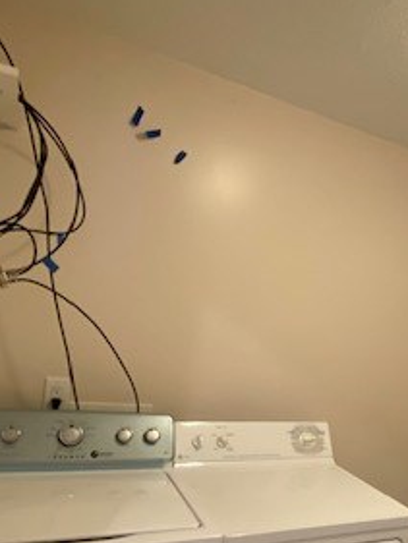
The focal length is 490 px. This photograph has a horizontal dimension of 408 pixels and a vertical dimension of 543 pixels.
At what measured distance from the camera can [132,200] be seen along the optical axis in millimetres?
1876

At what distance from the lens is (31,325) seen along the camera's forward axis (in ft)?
5.83

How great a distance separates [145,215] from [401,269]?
120cm

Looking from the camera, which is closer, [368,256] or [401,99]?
[401,99]

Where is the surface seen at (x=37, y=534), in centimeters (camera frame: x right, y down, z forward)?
(-36, 60, 111)

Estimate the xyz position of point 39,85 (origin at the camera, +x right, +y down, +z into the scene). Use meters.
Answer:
(-0.48, -0.56, 1.80)

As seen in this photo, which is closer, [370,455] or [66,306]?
[66,306]

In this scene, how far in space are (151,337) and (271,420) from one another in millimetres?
630

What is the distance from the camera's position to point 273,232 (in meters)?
2.04

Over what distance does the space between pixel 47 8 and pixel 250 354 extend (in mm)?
1329

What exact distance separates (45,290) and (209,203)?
2.16 feet

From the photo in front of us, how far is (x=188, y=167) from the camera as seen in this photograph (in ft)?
6.35

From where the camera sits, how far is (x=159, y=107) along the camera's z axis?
6.26 ft

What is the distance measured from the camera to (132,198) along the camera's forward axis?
73.8 inches

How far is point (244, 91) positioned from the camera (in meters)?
2.02

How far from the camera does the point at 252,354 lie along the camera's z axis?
2.01 meters

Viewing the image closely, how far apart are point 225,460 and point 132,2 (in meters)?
1.49

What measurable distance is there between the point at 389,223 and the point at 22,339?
1.60 m

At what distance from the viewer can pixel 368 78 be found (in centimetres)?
174

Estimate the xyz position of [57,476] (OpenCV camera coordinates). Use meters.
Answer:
(-0.42, 0.62, 1.49)

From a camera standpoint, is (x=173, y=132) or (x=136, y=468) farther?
(x=173, y=132)
